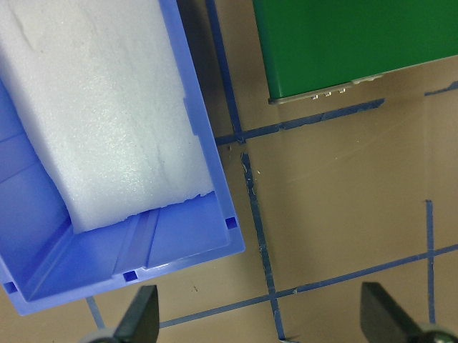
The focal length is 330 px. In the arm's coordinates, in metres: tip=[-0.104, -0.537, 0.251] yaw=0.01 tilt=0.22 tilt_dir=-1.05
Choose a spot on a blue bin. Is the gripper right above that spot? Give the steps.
Blue bin: pixel (53, 267)
Going straight down, the gripper lands at: (229, 200)
Error right in the picture: about -0.168 m
Error up in the picture: about -0.077 m
Picture right, in the arm's axes = (cos(yaw), sin(yaw)) = (cos(0.01), sin(0.01)) = (1.000, 0.010)
Picture up, in the arm's axes = (-sin(yaw), cos(yaw)) = (-0.010, 1.000)
Move = error right * picture right + error up * picture up = -0.168 * (1.000, 0.010) + (-0.077) * (-0.010, 1.000) = (-0.167, -0.079) m
New position = tip + move = (-0.104, -0.537) + (-0.167, -0.079) = (-0.271, -0.616) m
Length of the move = sqrt((-0.167)^2 + (-0.079)^2) = 0.185 m
Lined up (within 0.02 m)? 0.185 >= 0.02, so no
